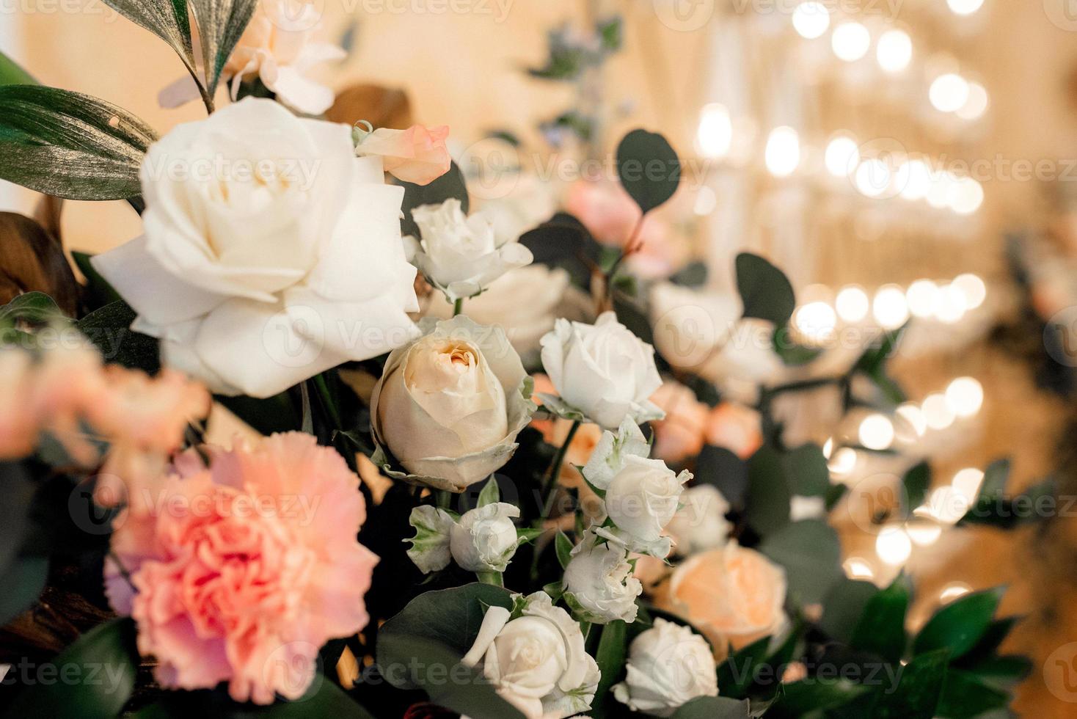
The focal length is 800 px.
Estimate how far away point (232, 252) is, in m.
0.200
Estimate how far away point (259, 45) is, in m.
0.272
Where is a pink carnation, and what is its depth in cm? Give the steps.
Location: (244, 566)
Opposite edges: (156, 676), (344, 463)
Span in the image = √((344 - 156)² + (676 - 463)²) = 284 px
True span ≈ 6.8 cm
Distance from the camera = focal length · true span / span in the image = 800 · 6.8 / 284 = 19.2 cm
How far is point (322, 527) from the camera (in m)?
0.200
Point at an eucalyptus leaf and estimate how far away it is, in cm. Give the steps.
Location: (648, 168)
Opposite edges: (637, 130), (657, 205)
Span in the image = √((657 - 637)² + (205 - 130)²) = 78 px
True span ≈ 3.1 cm
Distance from the camera = focal length · true span / span in the image = 800 · 3.1 / 78 = 31.8 cm
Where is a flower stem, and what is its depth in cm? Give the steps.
Location: (556, 472)
Opposite edges: (540, 519), (574, 420)
Span in the image = √((574 - 540)² + (519 - 420)²) = 105 px
True span ≈ 3.8 cm
Distance from the camera = focal length · true span / span in the image = 800 · 3.8 / 105 = 29.0 cm
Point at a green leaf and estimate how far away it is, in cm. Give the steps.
Location: (444, 617)
Opposite edges: (378, 643), (510, 592)
Span in the image = √((510 - 378)² + (643 - 592)²) = 142 px
True span ≈ 4.1 cm
Distance from the camera = focal length · true span / span in the image = 800 · 4.1 / 142 = 23.1 cm
